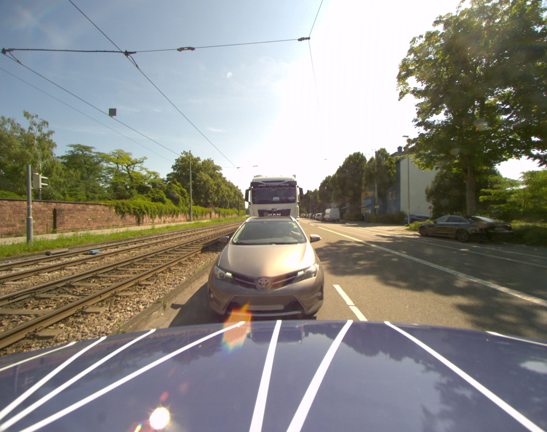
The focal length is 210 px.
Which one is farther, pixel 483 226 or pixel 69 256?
pixel 483 226

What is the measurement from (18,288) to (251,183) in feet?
25.9

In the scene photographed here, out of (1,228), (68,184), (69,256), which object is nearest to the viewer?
(69,256)

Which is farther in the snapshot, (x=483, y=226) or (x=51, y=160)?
(x=51, y=160)

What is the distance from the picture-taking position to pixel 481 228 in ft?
32.5

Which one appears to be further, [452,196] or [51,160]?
[51,160]

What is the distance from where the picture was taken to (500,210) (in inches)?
600

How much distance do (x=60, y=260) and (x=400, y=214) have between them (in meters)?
34.2

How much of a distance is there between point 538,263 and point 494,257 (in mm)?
1033

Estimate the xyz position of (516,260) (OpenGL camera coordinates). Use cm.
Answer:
(843, -156, -702)

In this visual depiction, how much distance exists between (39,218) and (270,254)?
16892 mm

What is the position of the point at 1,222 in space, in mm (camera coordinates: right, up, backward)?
(-14132, -338, -11311)

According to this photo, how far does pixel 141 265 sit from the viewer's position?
7.18 meters

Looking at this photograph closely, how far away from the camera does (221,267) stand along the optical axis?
3.20 metres

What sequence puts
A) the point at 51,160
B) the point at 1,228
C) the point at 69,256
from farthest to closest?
the point at 51,160 > the point at 1,228 > the point at 69,256

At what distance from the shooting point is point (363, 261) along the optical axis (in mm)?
6851

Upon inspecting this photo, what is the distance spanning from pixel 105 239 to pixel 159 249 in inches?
139

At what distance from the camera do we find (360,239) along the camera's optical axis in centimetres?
1210

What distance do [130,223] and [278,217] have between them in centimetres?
1759

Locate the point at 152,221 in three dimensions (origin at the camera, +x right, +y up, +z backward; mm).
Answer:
(-13731, -600, -24210)

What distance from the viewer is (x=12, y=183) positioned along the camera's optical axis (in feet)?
80.2

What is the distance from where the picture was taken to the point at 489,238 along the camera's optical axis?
9.78 m

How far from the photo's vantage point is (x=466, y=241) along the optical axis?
1070 cm
